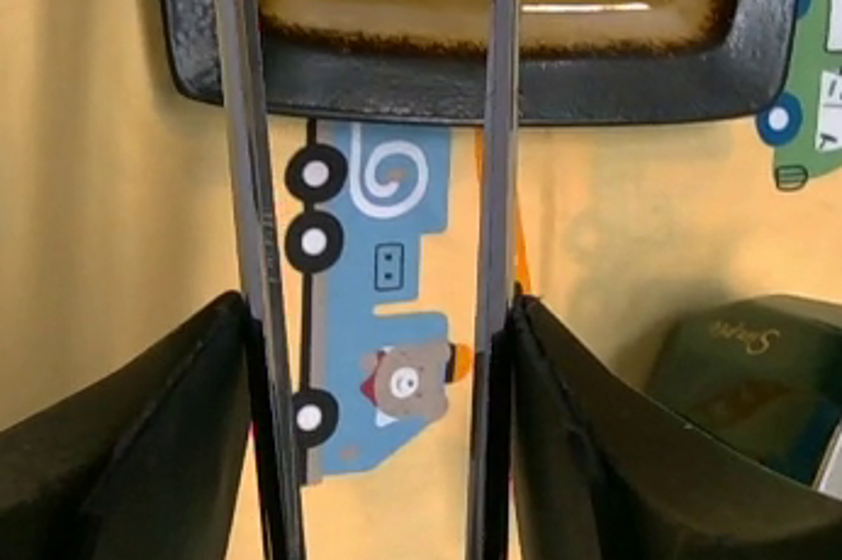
what sideways direction should the green mug at pixel (x=784, y=356) move in to be centred in the image horizontally?
Options: right | left
=> left
Does the gripper overshoot the green mug at pixel (x=784, y=356) with its fingertips when it advances 2.3cm in its pointing direction?
Options: No | Yes
=> No
